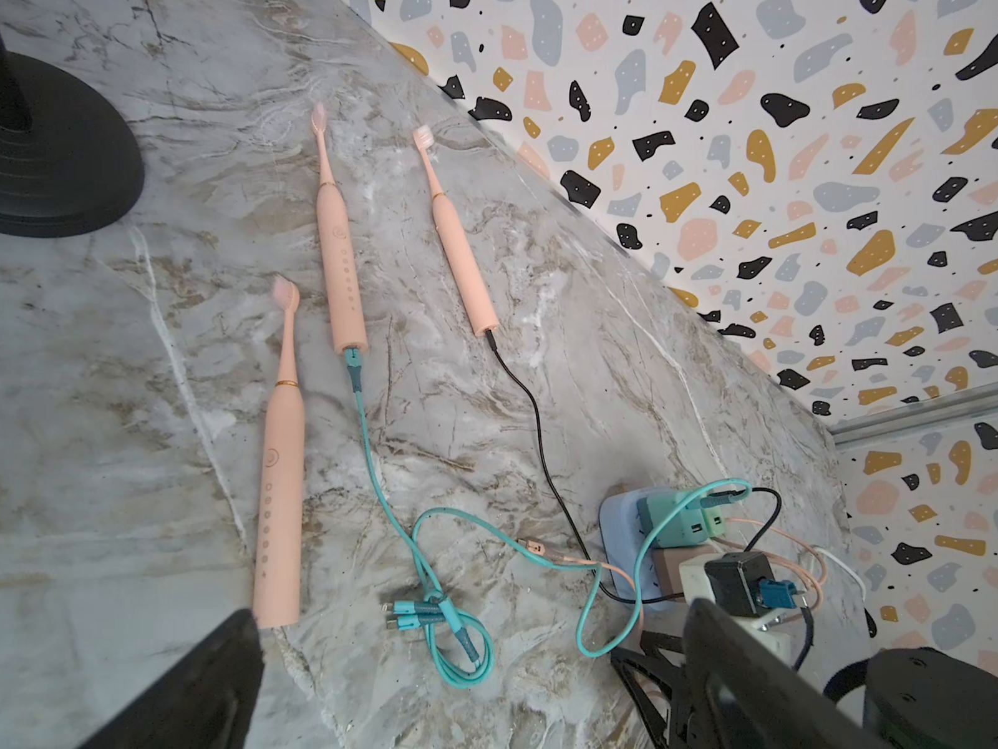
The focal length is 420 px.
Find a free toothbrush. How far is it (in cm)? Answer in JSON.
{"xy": [279, 508], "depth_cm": 24.7}
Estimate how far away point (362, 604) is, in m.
0.27
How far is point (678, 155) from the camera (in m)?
0.51
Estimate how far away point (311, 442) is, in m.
0.29
